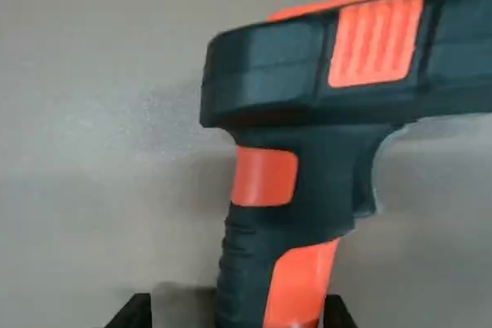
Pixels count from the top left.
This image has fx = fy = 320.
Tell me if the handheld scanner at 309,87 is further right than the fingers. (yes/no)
Yes

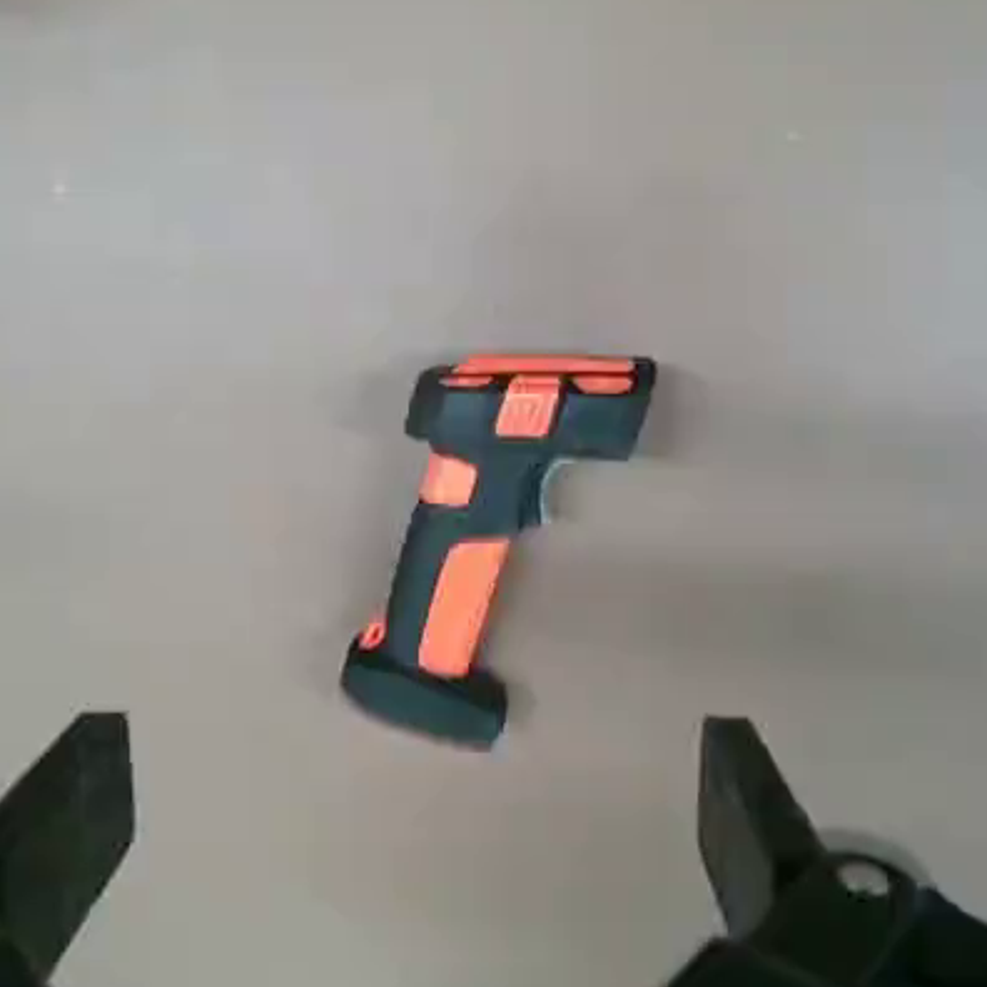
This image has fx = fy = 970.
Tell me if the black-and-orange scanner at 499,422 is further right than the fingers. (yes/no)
Yes

